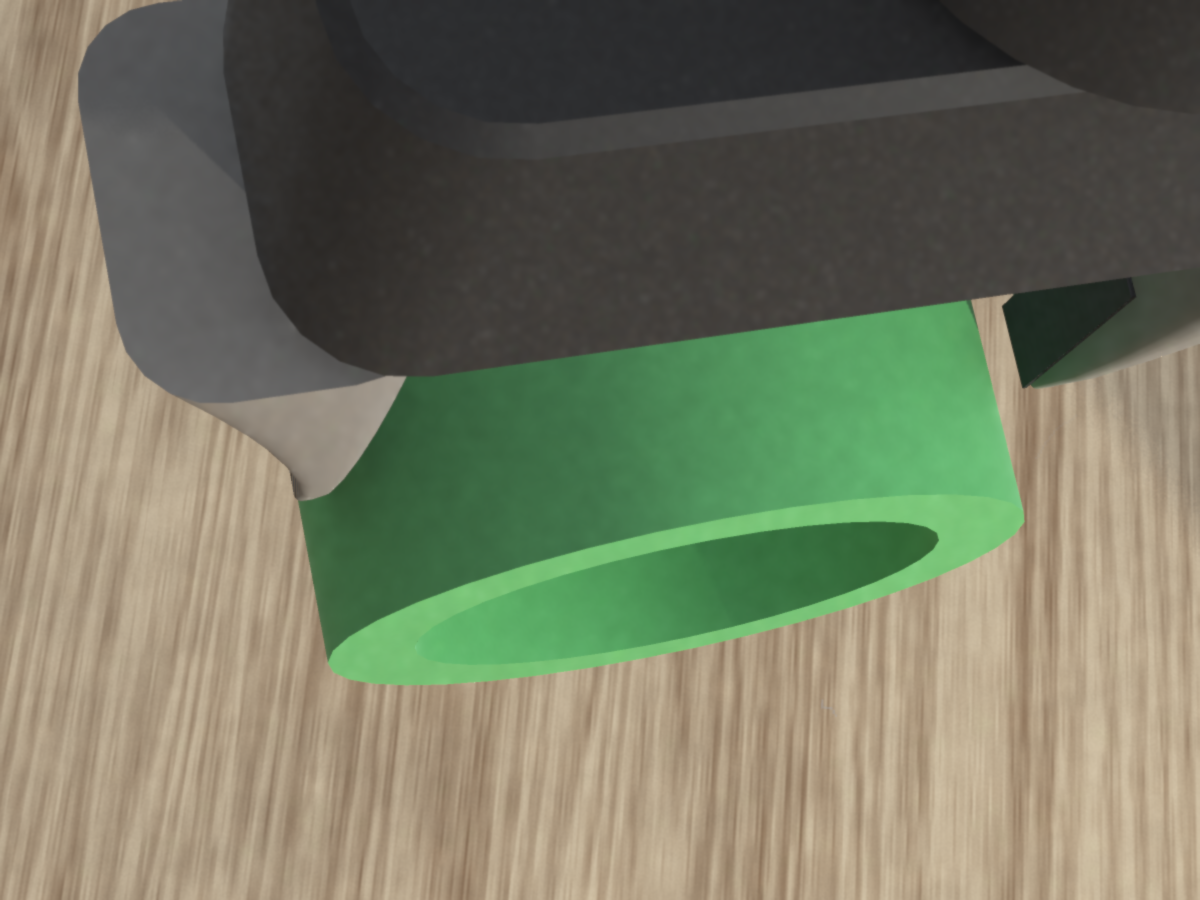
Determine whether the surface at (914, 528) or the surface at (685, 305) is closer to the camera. The surface at (685, 305)
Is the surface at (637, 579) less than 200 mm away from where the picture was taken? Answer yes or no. No
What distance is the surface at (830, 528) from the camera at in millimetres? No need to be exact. 415 mm
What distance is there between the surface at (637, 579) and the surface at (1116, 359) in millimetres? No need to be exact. 99 mm
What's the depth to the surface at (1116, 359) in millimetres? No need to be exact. 354 mm
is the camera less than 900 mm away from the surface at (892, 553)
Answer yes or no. Yes
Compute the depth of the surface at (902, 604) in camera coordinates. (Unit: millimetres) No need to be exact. 745 mm
